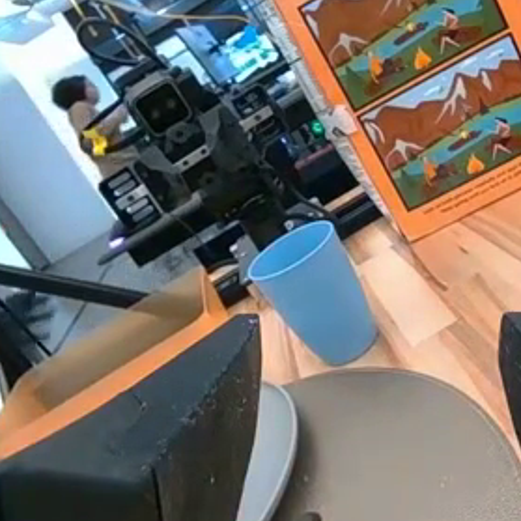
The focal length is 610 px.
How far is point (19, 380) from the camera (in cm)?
67.8
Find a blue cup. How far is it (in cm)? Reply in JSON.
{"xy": [303, 271], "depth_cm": 45.0}
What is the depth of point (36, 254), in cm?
529.3
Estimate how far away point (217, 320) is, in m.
0.635
